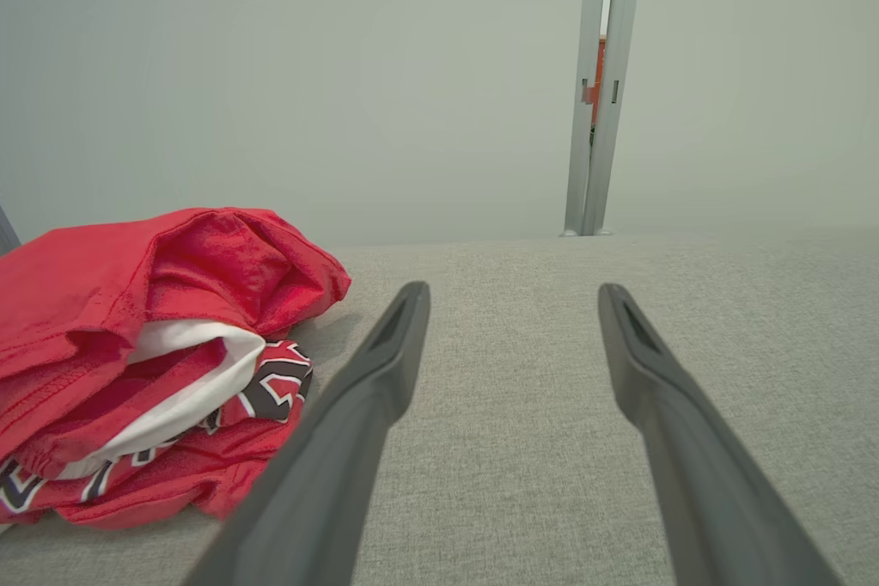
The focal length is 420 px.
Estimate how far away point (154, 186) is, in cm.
66.7
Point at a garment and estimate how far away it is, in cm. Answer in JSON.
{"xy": [113, 357], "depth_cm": 16.4}
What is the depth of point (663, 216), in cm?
78.8
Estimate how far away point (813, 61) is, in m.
0.670
